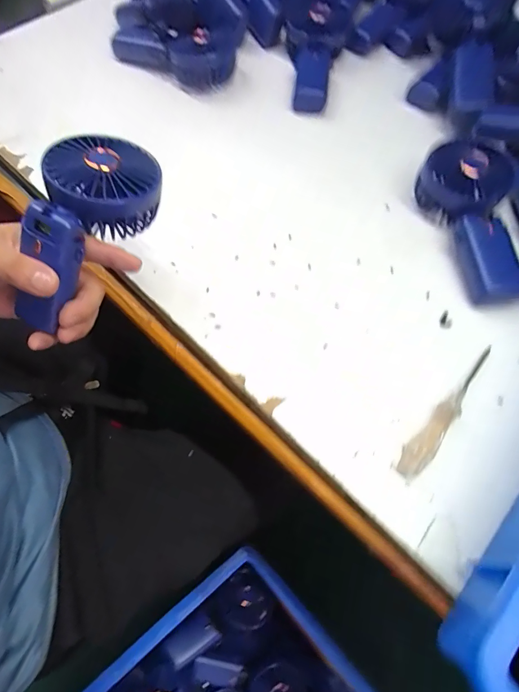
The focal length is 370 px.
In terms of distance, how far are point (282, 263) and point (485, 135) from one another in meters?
0.27

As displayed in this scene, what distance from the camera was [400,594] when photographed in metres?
0.69

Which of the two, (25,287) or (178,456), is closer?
(25,287)

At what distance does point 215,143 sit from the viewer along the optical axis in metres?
0.59

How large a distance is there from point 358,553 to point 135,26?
96.3 centimetres

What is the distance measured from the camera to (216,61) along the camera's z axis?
50.7cm

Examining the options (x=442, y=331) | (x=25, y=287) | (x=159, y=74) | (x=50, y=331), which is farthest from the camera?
(x=159, y=74)

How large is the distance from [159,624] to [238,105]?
76.4 cm

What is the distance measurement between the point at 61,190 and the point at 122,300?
14.0 cm

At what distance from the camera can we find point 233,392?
335 millimetres

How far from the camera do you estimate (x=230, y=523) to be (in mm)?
421

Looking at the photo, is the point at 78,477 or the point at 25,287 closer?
the point at 25,287

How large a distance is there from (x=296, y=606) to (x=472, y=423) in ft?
1.37

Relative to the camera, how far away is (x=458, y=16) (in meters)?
0.54

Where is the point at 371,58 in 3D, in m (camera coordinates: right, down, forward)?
(0.151, -0.401, 0.595)

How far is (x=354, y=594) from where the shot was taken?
716 millimetres

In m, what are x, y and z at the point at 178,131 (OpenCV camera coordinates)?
(-0.137, -0.336, 0.619)

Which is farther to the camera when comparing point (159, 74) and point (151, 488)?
point (159, 74)

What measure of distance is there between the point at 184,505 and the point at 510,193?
1.566 ft

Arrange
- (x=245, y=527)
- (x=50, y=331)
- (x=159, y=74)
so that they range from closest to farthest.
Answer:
(x=50, y=331) < (x=245, y=527) < (x=159, y=74)

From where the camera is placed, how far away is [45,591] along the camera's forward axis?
31.8cm

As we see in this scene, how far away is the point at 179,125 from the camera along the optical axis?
60.9 centimetres

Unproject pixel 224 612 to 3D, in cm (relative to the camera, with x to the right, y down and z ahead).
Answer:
(-5.9, 42.5, 54.9)
